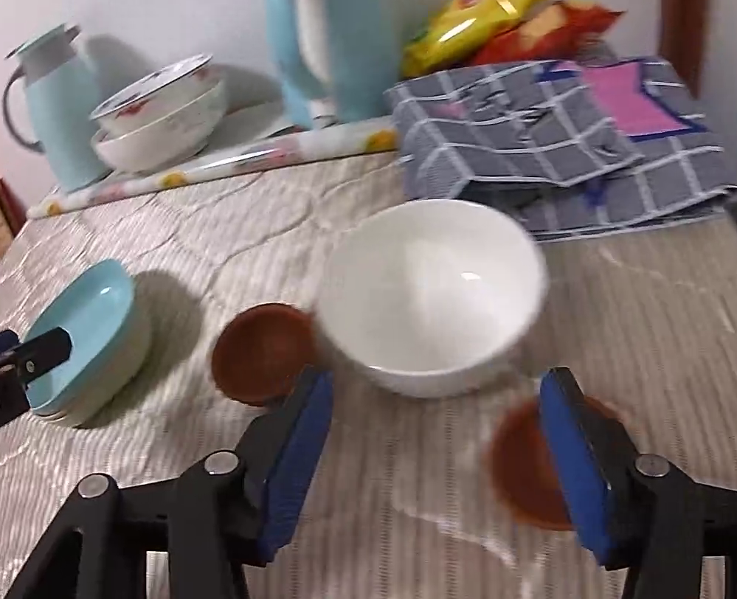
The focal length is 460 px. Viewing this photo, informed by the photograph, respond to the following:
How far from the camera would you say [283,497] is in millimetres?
80

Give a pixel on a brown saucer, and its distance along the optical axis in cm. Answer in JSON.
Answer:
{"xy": [263, 355], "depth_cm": 29.2}

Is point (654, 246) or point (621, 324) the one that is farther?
point (654, 246)

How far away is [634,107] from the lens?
0.30 m

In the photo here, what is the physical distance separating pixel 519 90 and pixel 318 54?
7.74 inches

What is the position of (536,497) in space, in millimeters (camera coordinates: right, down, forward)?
(75, 95, 189)

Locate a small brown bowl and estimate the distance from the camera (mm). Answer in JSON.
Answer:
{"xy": [524, 466], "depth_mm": 203}

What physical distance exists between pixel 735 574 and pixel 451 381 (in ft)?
0.53

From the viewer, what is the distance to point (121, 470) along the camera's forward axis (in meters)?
0.27

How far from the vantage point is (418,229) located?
0.28m

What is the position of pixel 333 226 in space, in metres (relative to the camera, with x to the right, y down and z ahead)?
(-0.029, -0.060, 0.375)

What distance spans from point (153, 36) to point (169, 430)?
556 mm

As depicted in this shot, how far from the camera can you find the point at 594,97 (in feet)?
1.03

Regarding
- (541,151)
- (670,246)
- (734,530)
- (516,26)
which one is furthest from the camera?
(516,26)

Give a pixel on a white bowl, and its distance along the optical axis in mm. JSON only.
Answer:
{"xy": [436, 296], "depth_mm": 275}

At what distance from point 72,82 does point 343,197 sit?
1.512 feet

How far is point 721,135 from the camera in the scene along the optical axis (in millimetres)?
413

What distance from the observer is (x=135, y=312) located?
12.00 inches

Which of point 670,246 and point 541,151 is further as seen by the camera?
point 541,151

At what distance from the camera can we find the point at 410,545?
205 mm
